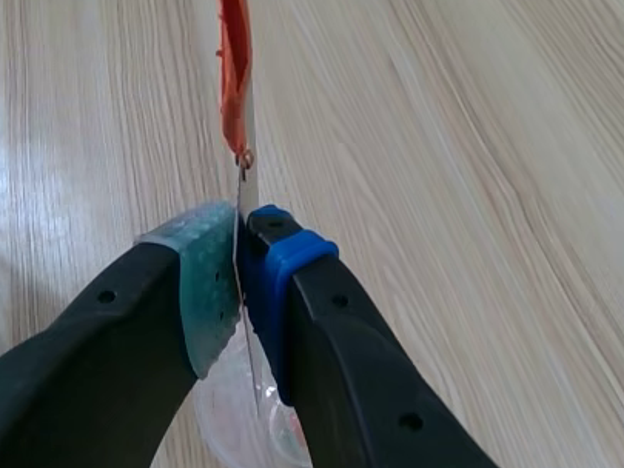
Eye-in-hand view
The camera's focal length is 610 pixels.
Going by depth from the camera, is point (496, 211) the nearer one relative to point (310, 404)? Write 1 for yes and 0 for no.
0
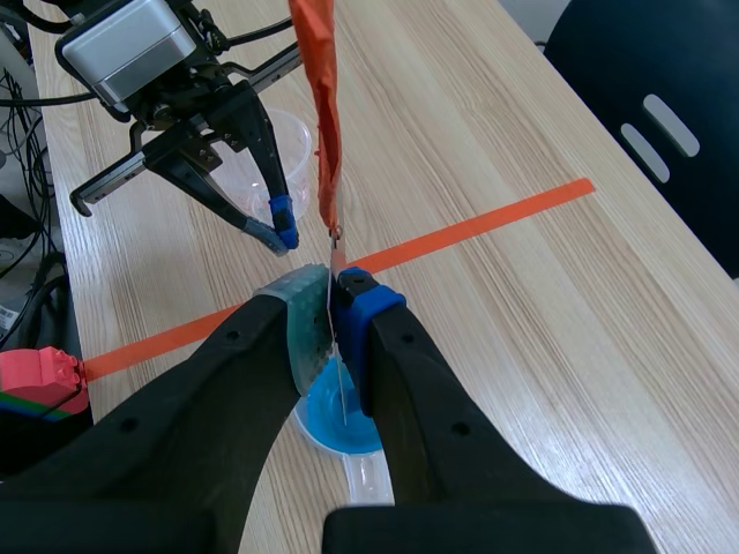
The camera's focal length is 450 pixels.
Going by depth from the camera, is point (519, 67) the nearer one relative to point (110, 179)? Write 1 for yes and 0 for no.
0
